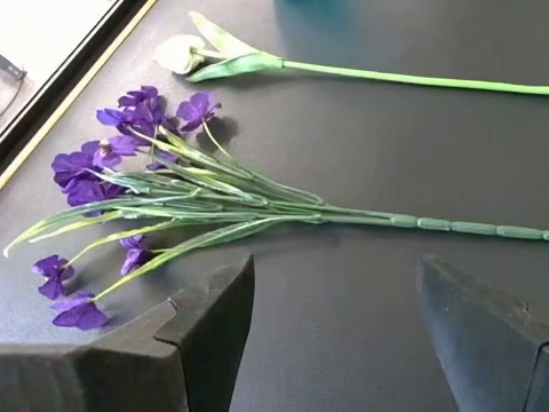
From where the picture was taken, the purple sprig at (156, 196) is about 26.7 cm away.
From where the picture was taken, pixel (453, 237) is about 18.5 cm away.
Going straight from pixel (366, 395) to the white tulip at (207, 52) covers 29.1 cm.
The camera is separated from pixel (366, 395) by 17.0 cm.
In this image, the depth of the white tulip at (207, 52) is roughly 32.8 cm.
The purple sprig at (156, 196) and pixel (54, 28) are 326.9 cm apart.
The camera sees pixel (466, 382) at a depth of 7.7 cm.
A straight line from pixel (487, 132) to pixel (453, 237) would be 6.8 cm long.
